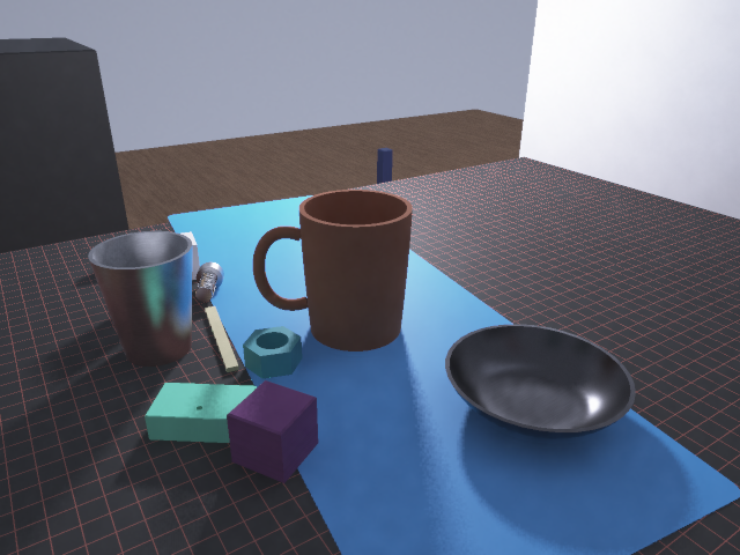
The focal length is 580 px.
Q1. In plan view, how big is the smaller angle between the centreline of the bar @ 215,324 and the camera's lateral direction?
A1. 67°

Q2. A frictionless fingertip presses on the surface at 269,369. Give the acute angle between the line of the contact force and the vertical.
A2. 90°

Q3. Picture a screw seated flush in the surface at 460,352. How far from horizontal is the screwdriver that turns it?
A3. 34°

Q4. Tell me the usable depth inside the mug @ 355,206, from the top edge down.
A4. 10.6 cm

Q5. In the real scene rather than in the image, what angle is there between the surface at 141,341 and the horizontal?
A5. 83°

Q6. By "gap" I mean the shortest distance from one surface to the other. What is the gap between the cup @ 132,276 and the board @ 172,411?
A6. 4.9 cm

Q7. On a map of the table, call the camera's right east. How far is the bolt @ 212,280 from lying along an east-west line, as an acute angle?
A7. 85°

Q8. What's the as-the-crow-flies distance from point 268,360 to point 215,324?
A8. 9.2 cm

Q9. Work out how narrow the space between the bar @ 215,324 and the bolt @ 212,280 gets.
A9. 0.8 cm

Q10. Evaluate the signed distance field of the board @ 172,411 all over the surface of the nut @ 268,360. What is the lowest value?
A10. 3.3 cm

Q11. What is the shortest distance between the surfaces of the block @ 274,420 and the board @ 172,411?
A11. 0.4 cm

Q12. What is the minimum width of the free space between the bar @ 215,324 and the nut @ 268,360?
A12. 0.5 cm

